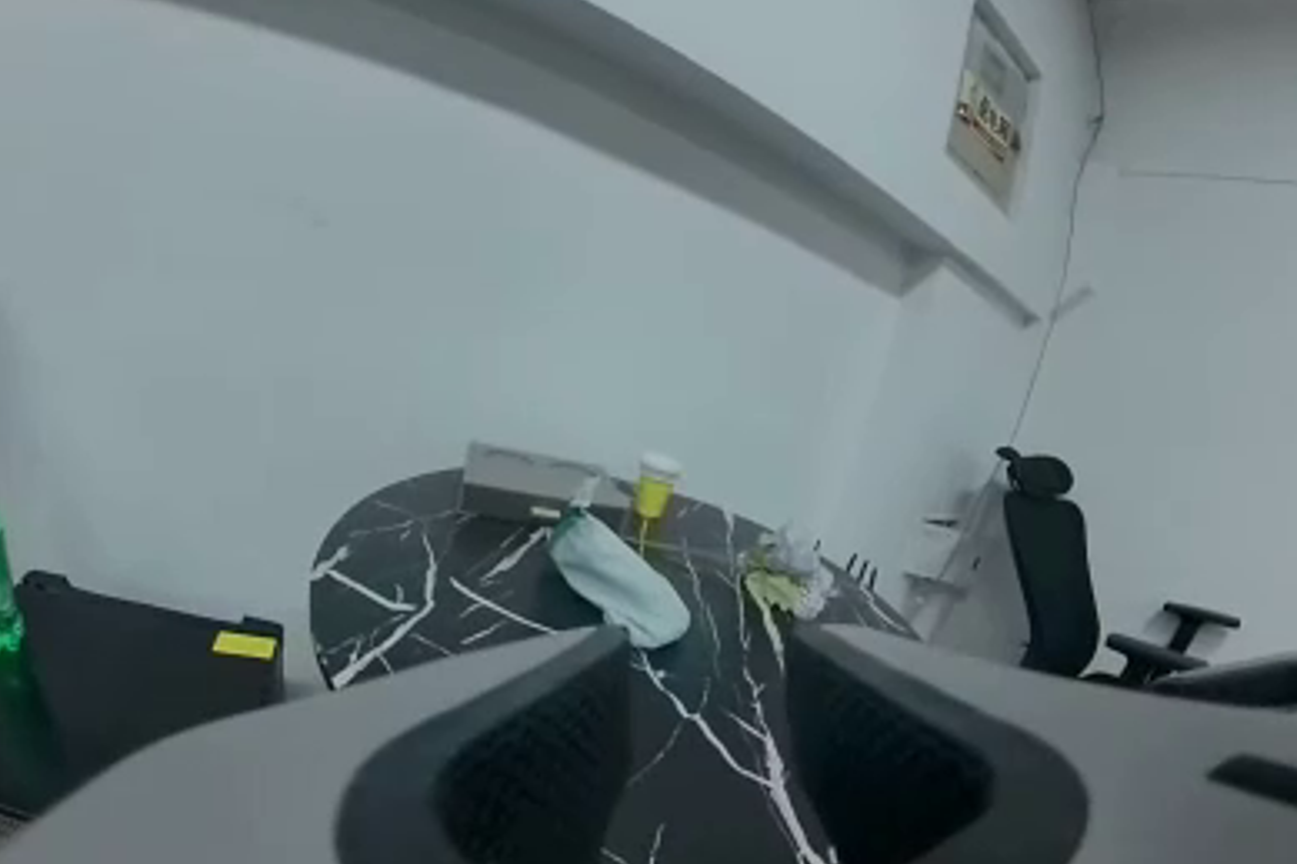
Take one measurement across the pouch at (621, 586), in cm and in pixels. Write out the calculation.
Real size ≈ 17.2 cm
Edges: (560, 525), (675, 640)
Size in pixels = √((675 - 560)² + (640 - 525)²) = 163 px
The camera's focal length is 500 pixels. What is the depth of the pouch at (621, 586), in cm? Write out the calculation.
Depth = focal length × real size / size in pixels = 500 × 17.2 / 163 = 52.8 cm
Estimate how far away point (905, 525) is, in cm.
152.4
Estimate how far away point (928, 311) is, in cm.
131.7
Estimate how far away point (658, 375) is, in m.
1.02
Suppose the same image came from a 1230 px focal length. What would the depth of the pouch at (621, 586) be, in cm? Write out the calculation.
Depth = focal length × real size / size in pixels = 1230 × 17.2 / 163 = 129.8 cm
